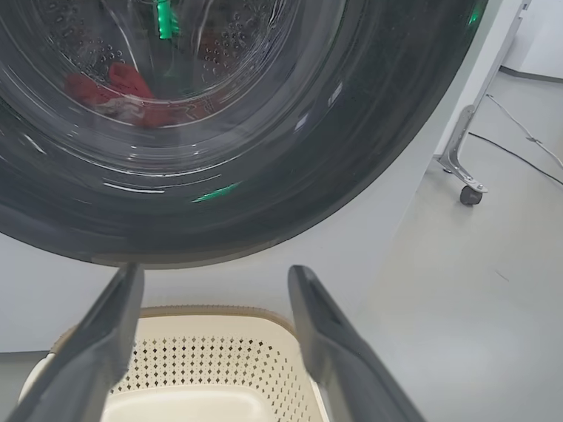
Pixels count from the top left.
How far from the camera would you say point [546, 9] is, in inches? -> Around 106.3 inches.
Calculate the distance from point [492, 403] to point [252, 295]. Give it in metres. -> The distance is about 0.414 metres.
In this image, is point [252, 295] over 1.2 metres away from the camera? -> no
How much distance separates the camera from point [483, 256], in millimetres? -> That's 923 millimetres.
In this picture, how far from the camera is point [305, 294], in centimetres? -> Depth: 8.9 centimetres.
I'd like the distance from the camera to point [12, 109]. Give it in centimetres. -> I'd say 27.7 centimetres.
